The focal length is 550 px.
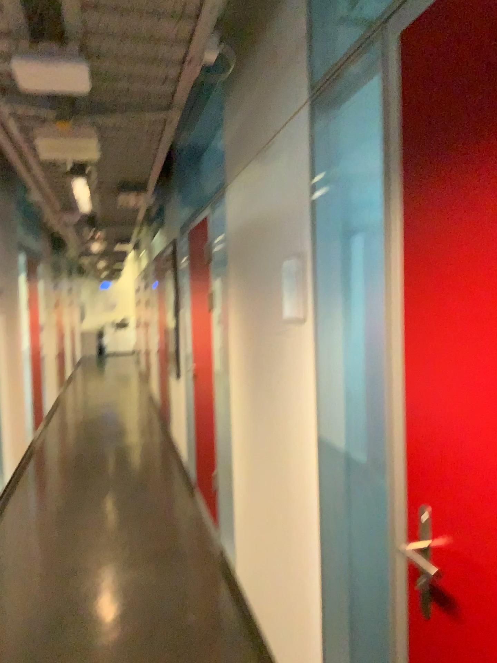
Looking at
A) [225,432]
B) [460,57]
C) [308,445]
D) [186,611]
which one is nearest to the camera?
[460,57]

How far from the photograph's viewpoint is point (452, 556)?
103 cm

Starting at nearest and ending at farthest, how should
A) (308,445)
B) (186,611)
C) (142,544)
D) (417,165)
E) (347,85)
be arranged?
(417,165), (347,85), (308,445), (186,611), (142,544)

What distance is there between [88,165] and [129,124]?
0.56 metres

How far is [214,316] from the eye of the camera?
3.43 metres

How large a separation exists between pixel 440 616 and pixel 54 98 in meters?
1.92

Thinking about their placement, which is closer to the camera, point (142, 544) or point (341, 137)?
point (341, 137)

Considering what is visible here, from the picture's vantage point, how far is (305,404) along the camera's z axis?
1779 mm

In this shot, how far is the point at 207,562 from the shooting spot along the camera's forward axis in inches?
128

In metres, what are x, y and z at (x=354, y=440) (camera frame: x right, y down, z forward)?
(0.33, 0.35, 1.68)

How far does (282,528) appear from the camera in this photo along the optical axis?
2.11 meters

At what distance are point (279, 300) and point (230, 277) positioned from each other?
926 mm

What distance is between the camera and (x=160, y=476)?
4863 mm

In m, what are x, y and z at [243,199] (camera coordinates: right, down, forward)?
(-0.02, -0.58, 2.57)

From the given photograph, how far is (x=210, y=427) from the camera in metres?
3.80

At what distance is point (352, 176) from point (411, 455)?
0.86 metres

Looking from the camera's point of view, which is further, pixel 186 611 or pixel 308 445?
pixel 186 611

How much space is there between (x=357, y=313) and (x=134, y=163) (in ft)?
5.99

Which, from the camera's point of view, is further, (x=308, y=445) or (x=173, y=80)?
(x=173, y=80)

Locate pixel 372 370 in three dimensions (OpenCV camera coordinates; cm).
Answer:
(38, 14, 169)

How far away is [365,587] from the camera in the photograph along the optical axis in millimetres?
1626

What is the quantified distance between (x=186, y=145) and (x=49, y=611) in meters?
3.74

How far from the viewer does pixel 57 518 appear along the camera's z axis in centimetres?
398
